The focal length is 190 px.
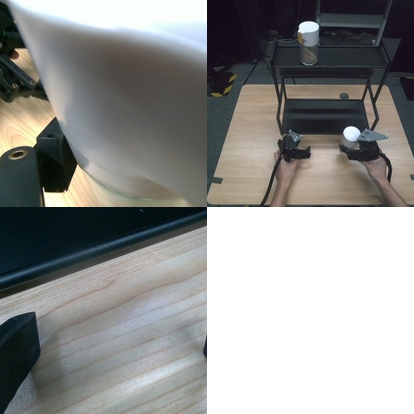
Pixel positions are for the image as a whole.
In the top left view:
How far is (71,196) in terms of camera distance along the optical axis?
0.152 metres

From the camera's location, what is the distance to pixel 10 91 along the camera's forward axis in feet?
0.588

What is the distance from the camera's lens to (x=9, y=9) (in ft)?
0.576

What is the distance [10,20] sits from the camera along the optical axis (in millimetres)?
180

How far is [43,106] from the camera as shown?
0.230 meters

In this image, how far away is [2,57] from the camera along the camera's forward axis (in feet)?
0.613

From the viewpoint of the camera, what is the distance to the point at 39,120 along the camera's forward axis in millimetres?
217

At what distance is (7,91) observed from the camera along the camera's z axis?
18.1cm

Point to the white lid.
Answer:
[182,94]
